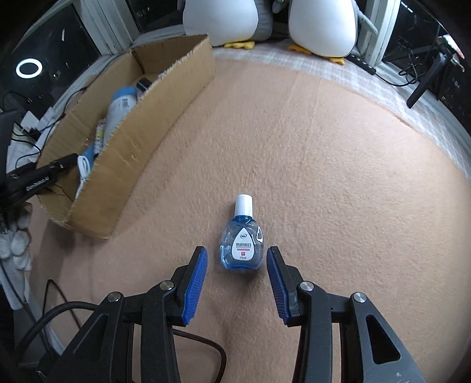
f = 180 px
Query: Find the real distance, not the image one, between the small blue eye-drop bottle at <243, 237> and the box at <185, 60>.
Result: about 17.5 centimeters
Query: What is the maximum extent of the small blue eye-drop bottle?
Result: about 5.5 centimeters
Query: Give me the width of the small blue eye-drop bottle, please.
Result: about 2.7 centimeters
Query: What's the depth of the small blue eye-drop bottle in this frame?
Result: about 12.2 centimeters
